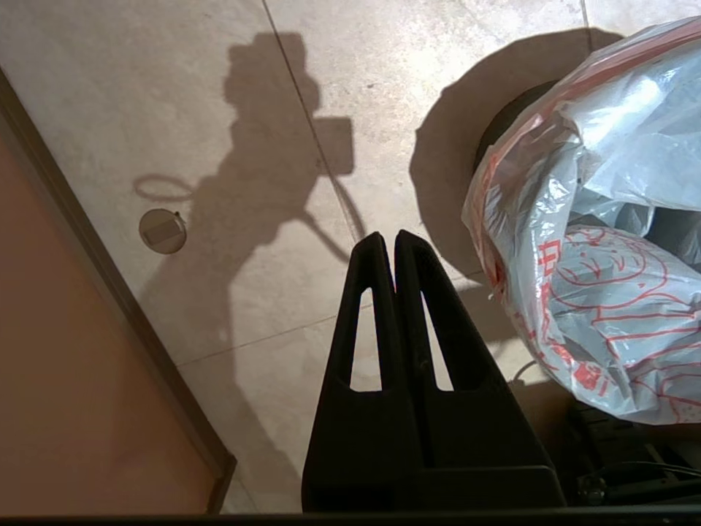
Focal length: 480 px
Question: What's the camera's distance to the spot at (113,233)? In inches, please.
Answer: 23.8

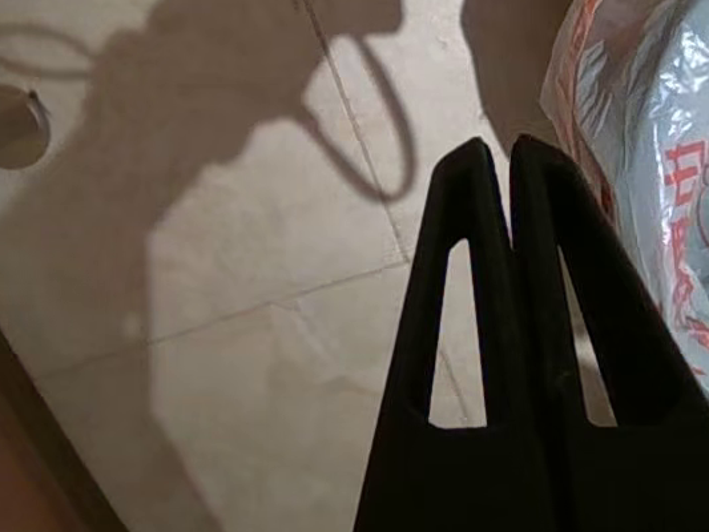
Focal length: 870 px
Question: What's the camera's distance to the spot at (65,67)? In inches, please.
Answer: 23.0

